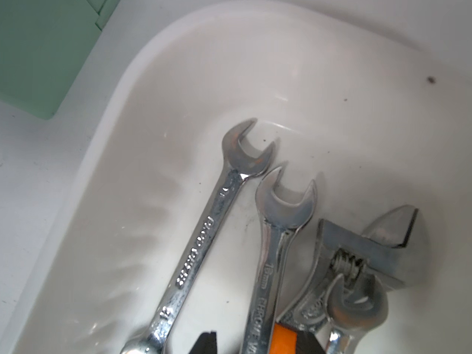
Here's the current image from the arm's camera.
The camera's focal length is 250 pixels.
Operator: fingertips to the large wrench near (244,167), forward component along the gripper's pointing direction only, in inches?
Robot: 2.9 in in the pointing direction.
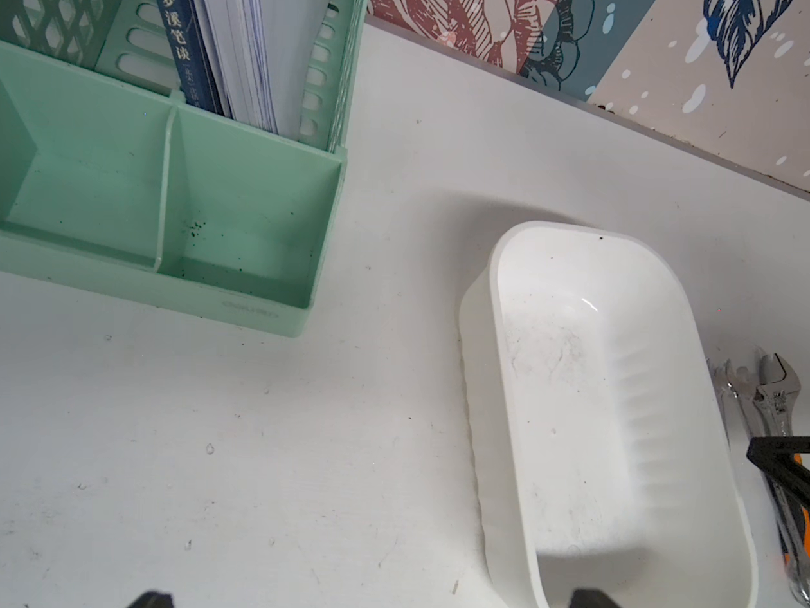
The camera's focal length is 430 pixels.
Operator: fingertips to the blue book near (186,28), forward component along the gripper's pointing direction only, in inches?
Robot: 6.1 in in the pointing direction.
